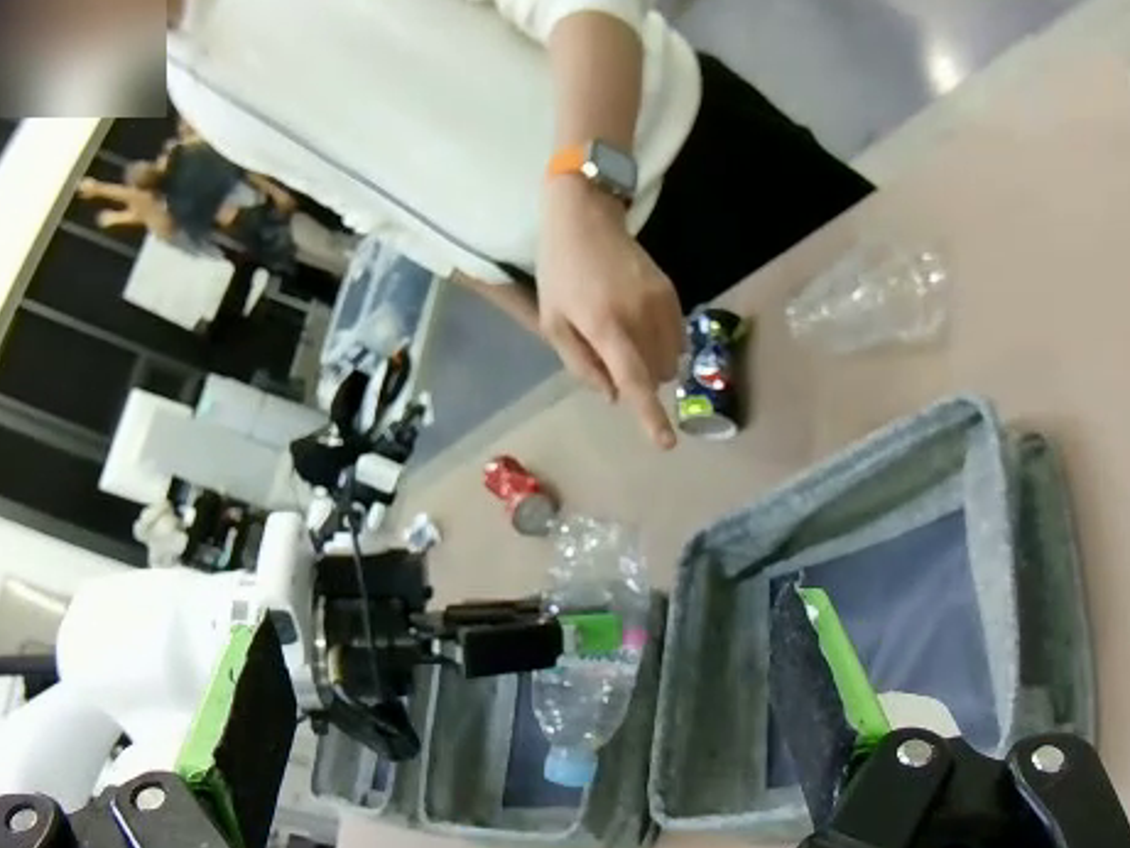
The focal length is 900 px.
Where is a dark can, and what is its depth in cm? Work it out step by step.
Location: (707, 378)
Opposite edges: (710, 437), (713, 307)
Size in the image = sqrt((713 - 710)^2 + (437 - 307)^2) = 130 px
True size: about 11.4 cm
Depth = focal length * true size / size in the image = 900 * 11.4 / 130 = 78.9 cm
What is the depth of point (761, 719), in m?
0.59
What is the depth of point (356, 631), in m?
0.51
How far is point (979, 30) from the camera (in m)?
1.82
